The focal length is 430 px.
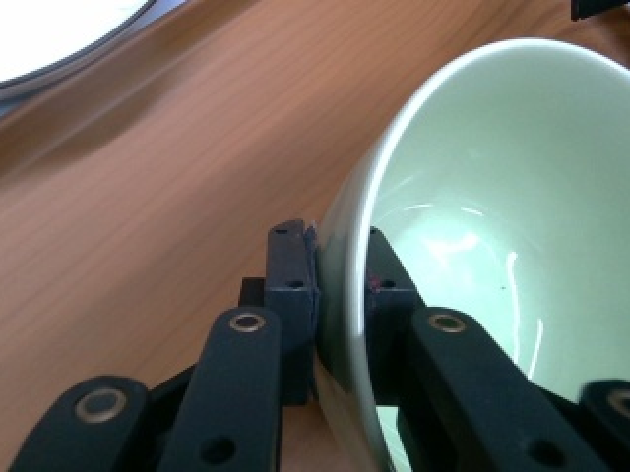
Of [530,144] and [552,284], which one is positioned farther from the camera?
[552,284]

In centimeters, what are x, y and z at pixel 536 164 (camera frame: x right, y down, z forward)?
(6.8, -2.2, 13.8)

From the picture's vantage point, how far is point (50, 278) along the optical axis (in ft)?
0.376

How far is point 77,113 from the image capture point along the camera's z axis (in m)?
0.125

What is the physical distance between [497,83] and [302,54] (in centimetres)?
8.0

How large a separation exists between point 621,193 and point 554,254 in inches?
1.34

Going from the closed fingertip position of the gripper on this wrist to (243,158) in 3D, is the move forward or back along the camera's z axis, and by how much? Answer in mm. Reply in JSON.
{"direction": "forward", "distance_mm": 29}

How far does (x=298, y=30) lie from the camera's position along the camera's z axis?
162 mm

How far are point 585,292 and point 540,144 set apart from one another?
0.176 ft

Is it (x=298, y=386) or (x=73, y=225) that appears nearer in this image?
(x=298, y=386)

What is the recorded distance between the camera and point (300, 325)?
0.256 feet

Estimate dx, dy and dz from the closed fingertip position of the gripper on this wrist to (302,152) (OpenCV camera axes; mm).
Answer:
(-5, -37, 37)

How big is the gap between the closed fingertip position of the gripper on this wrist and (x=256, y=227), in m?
0.034

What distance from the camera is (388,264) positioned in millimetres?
87

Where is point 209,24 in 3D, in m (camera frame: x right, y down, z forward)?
(-0.037, -0.074, 0.146)

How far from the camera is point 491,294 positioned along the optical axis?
0.528 feet

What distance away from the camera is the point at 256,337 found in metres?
0.067

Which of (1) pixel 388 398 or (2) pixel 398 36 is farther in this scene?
(2) pixel 398 36

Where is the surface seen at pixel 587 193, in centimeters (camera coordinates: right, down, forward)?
(8.2, -1.3, 13.5)

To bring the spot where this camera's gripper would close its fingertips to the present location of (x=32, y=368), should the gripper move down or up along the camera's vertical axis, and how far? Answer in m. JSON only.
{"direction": "down", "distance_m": 0.028}

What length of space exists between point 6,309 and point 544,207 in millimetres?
168

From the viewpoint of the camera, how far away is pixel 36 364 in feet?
0.358

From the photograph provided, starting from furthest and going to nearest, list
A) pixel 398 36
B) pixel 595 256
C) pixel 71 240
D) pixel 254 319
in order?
pixel 398 36
pixel 595 256
pixel 71 240
pixel 254 319

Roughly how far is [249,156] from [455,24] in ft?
0.381

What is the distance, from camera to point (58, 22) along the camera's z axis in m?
0.126

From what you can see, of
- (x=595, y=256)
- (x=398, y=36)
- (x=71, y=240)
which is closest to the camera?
(x=71, y=240)

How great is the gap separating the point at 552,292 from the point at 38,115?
176 mm
